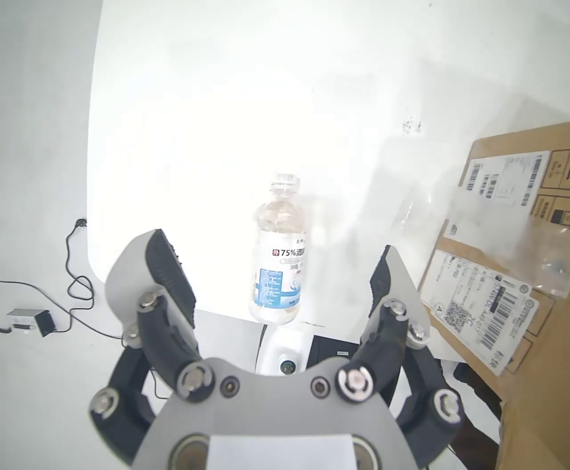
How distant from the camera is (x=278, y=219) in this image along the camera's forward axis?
236 mm

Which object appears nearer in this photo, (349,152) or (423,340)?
(423,340)

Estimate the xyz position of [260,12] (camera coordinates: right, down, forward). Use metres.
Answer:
(-0.020, -0.265, 0.232)

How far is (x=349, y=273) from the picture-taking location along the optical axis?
0.30 metres

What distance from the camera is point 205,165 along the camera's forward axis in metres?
0.28

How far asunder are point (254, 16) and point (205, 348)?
1.16m

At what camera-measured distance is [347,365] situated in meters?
0.06

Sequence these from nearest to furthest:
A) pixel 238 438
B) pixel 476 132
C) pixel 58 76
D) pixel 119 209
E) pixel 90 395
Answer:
1. pixel 238 438
2. pixel 476 132
3. pixel 119 209
4. pixel 58 76
5. pixel 90 395

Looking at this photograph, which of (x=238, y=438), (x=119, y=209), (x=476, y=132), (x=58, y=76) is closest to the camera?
(x=238, y=438)

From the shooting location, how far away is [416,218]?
27.7cm

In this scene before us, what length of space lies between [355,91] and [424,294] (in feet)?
0.91

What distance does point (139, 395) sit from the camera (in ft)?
0.23

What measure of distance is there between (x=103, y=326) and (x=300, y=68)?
1.43 meters

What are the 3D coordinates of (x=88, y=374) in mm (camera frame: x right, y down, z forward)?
(-1119, 806, 1165)

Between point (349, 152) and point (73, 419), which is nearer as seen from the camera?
point (349, 152)

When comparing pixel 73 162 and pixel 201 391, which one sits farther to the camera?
pixel 73 162

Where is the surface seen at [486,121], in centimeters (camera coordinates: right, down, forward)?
(26.0, -14.5, 24.3)

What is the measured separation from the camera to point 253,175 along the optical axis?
277 mm

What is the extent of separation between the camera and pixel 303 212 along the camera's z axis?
272mm

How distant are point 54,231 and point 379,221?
55.90 inches

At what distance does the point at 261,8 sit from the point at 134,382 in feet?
1.18

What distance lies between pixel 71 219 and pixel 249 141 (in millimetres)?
1171

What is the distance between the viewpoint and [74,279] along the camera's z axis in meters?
1.03
